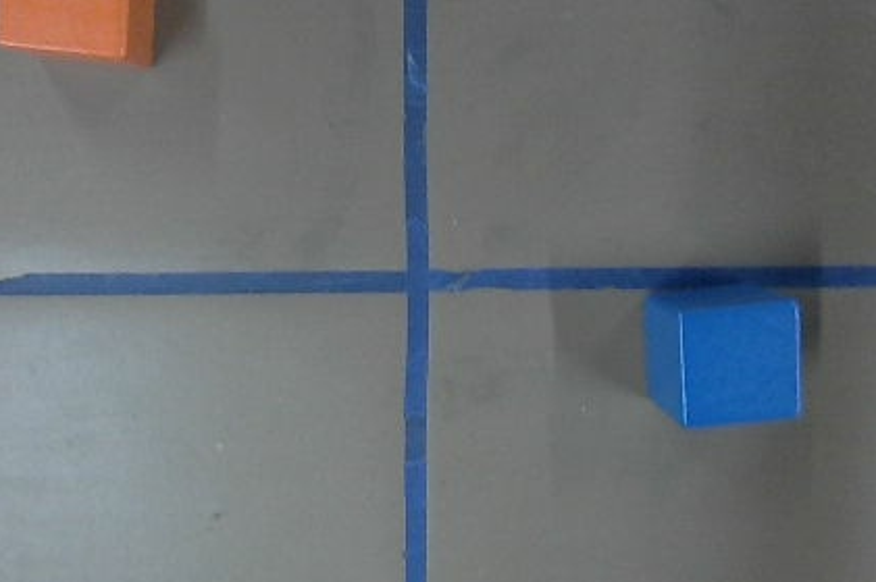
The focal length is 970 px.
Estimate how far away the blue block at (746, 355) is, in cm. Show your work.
Real size ≈ 6.2 cm
Edges: (648, 359), (800, 354)
Size in pixels = √((800 - 648)² + (359 - 354)²) = 152 px
Depth = focal length × real size / size in pixels = 970 × 6.2 / 152 = 39.6 cm
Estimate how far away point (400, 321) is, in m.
0.43
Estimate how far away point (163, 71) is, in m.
0.41
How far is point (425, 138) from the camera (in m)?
0.42
